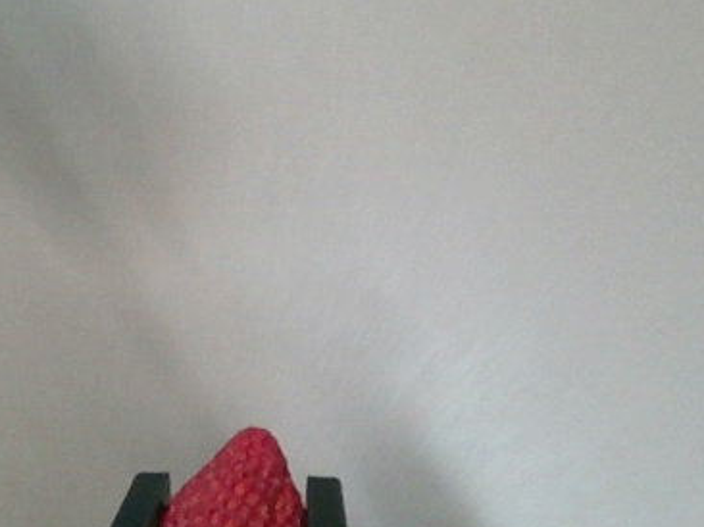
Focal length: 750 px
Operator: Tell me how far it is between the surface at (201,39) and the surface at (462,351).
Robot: Around 0.149 m
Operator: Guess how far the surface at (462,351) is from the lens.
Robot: Around 0.290 m
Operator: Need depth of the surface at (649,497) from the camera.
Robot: Around 0.322 m
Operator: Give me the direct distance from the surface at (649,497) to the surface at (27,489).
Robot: Around 0.252 m
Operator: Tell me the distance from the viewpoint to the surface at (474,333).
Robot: Around 0.289 m
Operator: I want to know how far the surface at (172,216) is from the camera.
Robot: Around 0.258 m
